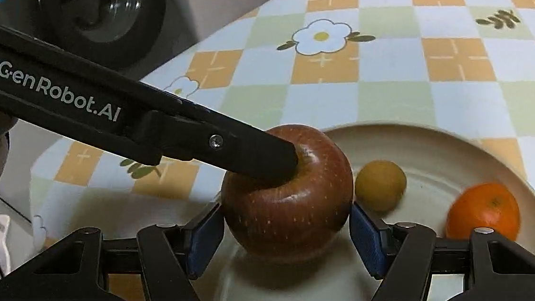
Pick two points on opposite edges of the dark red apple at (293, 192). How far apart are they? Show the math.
True size ≈ 5.6 cm
Endpoints: (242, 245), (338, 147)
Apparent size = √((338 - 242)² + (245 - 147)²) = 137 px
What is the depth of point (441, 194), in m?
0.182
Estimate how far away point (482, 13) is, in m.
0.293
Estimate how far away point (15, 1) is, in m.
0.604
